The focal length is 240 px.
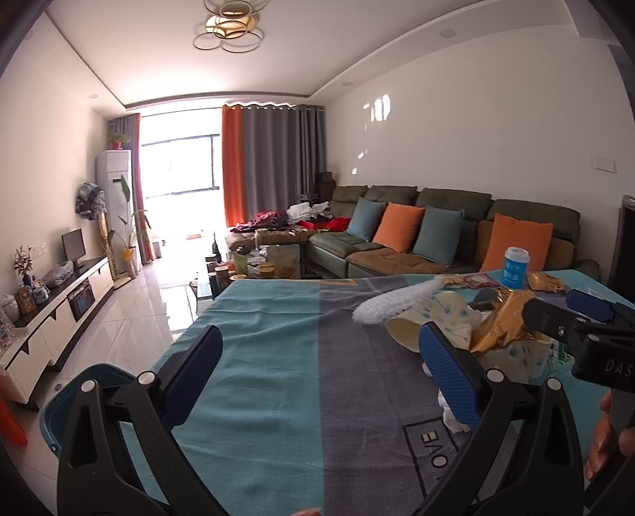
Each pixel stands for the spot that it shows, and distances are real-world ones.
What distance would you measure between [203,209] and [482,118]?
13.388 feet

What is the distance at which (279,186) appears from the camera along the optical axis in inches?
150.51

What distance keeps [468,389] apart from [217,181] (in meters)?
4.294

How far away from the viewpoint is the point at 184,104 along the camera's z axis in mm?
2716

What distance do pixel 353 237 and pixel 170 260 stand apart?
2.721 meters

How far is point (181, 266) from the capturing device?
9.707ft

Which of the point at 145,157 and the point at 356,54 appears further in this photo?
the point at 145,157

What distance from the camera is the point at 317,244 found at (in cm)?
248.5

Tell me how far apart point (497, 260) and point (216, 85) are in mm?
3629

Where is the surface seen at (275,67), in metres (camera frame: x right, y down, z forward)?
(-0.539, -2.265, 2.259)

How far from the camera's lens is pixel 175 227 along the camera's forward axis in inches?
143.14

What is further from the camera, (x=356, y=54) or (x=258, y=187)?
(x=258, y=187)

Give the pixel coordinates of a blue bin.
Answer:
(65, 411)

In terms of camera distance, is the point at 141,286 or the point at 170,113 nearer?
the point at 141,286

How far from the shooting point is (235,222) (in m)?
3.670

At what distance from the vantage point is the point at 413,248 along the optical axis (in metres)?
1.935

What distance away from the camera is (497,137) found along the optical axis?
54.57 inches

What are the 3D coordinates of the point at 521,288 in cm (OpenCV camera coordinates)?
(47.5, 7.5, 43.0)
